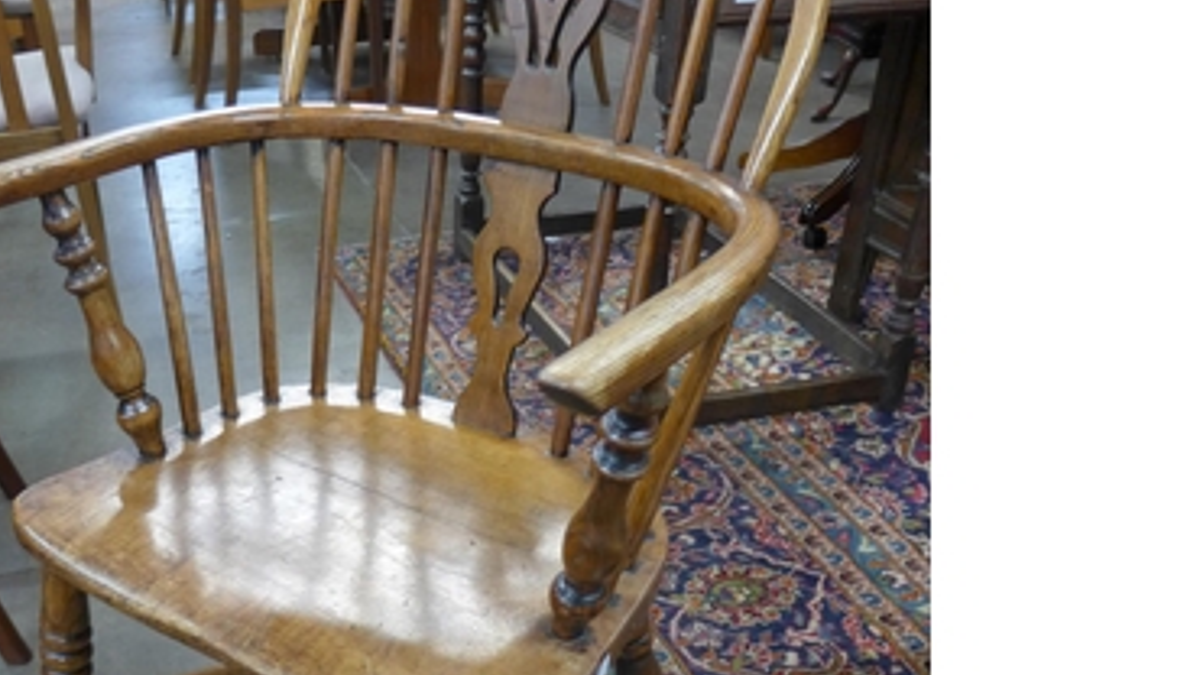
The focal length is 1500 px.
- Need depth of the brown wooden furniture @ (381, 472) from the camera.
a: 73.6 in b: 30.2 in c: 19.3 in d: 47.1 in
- d: 47.1 in
